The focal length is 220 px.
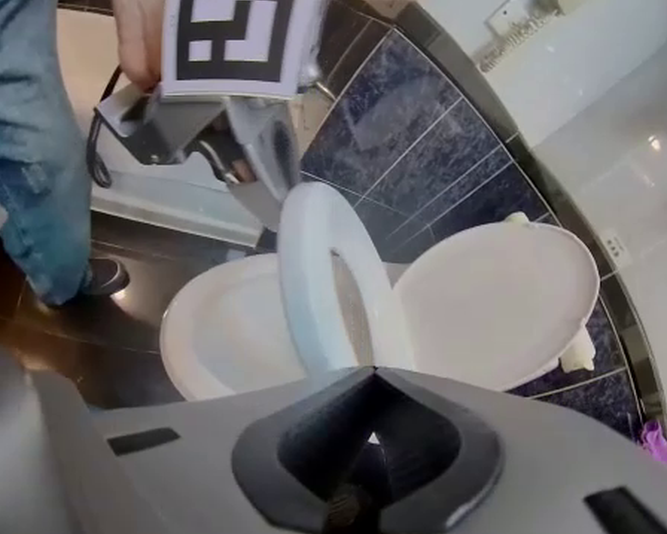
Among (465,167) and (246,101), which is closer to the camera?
(246,101)

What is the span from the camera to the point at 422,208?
76.1 cm

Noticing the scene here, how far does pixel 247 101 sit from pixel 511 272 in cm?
50.6

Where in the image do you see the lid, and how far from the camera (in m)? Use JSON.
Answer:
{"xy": [495, 292], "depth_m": 0.395}

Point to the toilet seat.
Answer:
[319, 261]

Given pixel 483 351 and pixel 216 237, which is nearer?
pixel 483 351

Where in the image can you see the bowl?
[219, 327]

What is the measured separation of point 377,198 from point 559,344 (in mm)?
625

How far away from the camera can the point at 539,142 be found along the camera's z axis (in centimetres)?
46.4

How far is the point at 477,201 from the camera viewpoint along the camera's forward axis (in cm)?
66.8

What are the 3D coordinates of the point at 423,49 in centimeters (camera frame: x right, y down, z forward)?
(15.9, -43.2, 30.8)

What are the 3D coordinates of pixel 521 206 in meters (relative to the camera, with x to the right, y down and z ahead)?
(0.567, -0.185, 0.521)

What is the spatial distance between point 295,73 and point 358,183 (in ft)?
1.928

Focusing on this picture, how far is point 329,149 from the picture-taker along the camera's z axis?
0.533m

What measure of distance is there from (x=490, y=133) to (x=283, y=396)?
0.728m

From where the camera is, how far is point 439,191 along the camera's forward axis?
26.72 inches

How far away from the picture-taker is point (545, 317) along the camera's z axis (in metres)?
0.305

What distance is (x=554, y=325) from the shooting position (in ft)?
0.945

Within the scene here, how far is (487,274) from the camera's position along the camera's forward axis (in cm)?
41.4

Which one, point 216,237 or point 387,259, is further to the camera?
point 387,259
